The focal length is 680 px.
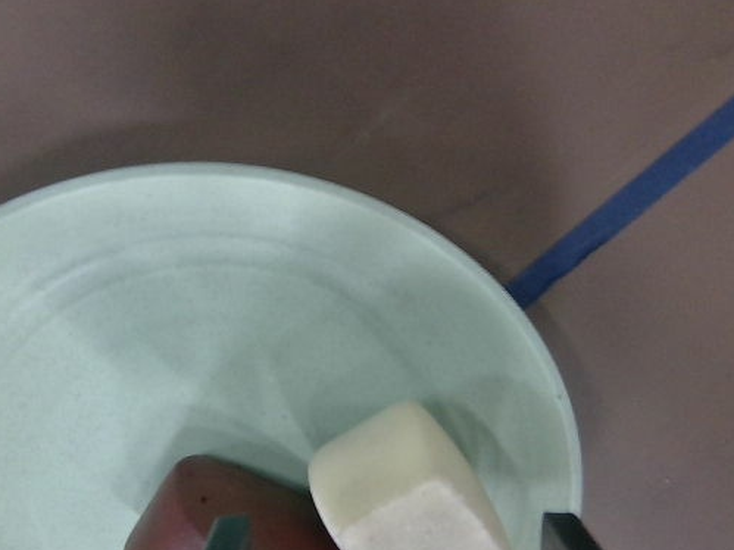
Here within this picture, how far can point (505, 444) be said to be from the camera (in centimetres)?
19.6

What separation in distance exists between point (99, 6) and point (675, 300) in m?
0.17

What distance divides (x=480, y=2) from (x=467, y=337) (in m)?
0.08

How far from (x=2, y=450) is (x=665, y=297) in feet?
0.64

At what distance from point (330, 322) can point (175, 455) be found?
60 mm

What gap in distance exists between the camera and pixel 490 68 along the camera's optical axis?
174 millimetres

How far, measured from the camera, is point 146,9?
0.521ft

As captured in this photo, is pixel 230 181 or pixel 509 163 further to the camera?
pixel 509 163

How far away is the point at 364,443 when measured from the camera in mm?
166

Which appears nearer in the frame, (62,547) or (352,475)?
(352,475)

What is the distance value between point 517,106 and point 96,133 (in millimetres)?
106

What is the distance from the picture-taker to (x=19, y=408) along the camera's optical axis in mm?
181

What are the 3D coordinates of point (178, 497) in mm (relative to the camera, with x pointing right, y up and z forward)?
(-48, -57, 171)

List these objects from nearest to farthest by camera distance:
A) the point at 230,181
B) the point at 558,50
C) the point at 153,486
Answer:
the point at 230,181 < the point at 558,50 < the point at 153,486

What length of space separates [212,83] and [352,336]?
75 millimetres

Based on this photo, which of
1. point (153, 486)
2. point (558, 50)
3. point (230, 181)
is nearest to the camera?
point (230, 181)

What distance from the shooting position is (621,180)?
188 millimetres

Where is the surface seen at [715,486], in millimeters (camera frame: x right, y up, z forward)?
(115, -70, 226)

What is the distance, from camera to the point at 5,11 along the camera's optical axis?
0.508ft

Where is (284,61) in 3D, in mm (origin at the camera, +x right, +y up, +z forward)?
(-20, 52, 167)

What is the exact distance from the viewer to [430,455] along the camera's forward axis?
15.9 centimetres

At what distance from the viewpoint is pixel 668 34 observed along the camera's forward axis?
0.18 metres
